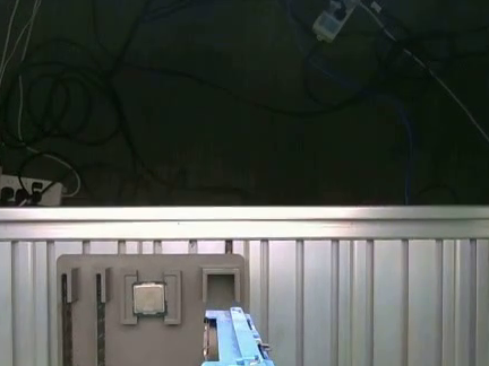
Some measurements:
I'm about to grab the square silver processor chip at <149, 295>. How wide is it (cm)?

Looks like 3.3 cm.

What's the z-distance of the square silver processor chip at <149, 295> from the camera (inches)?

Around 19.0 in.

